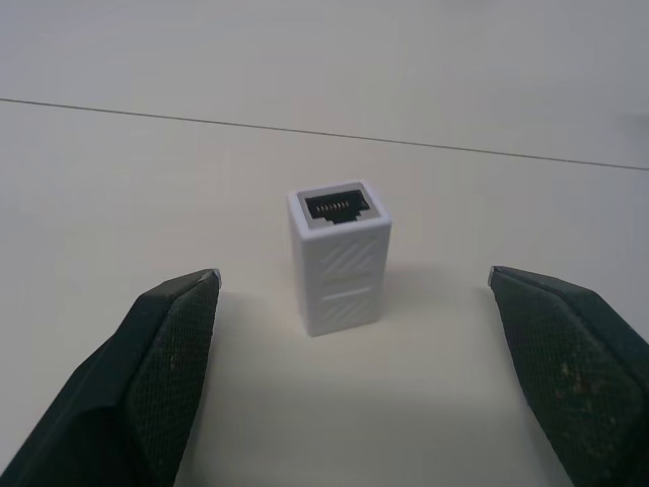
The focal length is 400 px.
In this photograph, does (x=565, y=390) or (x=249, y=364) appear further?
(x=249, y=364)

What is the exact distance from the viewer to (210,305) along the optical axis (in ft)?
0.290

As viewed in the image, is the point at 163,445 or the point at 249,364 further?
the point at 249,364

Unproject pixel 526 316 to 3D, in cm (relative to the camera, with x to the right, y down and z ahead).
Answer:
(4.1, 1.4, 8.1)

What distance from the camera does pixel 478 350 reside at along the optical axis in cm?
9.7

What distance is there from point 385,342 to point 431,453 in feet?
0.086

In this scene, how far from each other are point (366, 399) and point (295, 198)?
1.87 inches

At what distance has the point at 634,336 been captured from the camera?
61 mm

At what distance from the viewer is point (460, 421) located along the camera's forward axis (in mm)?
86

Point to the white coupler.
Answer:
(340,259)

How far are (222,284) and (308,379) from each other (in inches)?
1.39

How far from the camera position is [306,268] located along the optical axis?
0.279 feet

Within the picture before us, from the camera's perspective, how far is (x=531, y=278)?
3.27 inches

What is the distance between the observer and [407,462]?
0.080 metres

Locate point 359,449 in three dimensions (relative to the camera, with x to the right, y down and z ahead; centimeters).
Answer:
(0.7, 4.2, 8.2)

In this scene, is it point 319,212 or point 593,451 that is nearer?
point 593,451

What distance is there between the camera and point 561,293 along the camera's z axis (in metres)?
0.072
